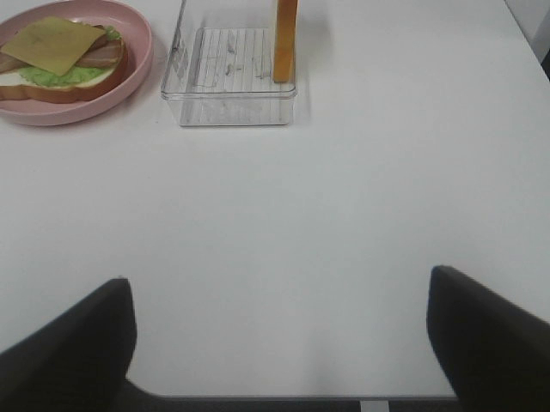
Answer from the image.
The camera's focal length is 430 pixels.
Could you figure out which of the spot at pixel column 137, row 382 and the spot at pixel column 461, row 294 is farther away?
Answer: The spot at pixel column 137, row 382
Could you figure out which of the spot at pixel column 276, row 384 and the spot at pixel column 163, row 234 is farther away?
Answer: The spot at pixel column 163, row 234
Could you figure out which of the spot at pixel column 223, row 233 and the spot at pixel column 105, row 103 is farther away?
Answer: The spot at pixel column 105, row 103
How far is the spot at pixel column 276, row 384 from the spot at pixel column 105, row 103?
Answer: 32.5 cm
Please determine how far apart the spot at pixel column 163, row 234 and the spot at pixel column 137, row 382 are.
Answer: 12.0 cm
